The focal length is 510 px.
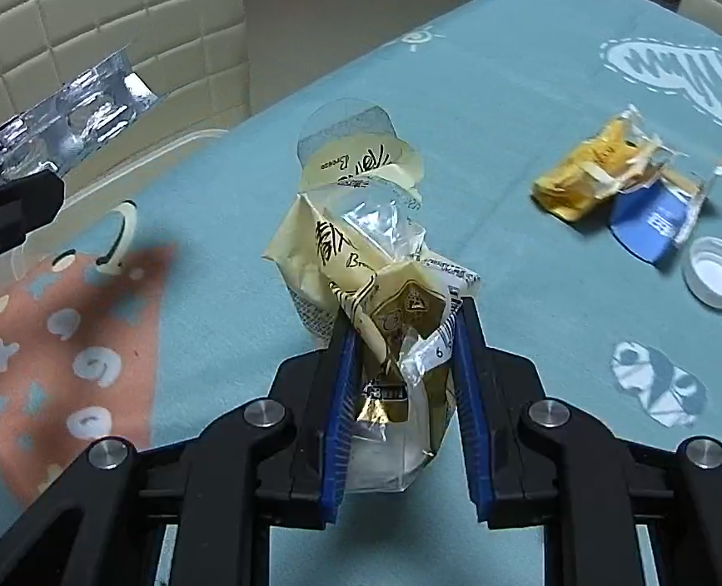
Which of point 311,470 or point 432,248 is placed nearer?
point 311,470

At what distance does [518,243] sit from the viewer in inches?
9.44

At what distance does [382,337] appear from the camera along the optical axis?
10.8cm

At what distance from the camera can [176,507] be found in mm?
71

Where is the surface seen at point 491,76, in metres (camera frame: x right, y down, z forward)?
(0.090, -0.148, 0.323)

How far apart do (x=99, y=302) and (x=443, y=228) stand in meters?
0.166

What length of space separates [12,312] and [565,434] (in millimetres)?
239

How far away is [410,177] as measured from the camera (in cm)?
13.6

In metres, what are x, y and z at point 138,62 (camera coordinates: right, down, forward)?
(-0.275, -0.263, 0.532)

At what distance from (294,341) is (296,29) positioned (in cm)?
189.7

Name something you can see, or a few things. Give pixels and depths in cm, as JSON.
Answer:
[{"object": "wrapper", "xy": [373, 245], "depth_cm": 11.4}, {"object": "tablecloth", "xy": [490, 77], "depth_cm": 32.1}]

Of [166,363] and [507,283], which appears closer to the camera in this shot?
[166,363]

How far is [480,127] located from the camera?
28.8 centimetres

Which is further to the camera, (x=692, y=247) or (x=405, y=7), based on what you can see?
(x=405, y=7)

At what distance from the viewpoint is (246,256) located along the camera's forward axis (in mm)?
231

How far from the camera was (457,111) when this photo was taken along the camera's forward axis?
0.976 feet

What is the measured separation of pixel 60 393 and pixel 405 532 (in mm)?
145

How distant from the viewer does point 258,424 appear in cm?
8.0
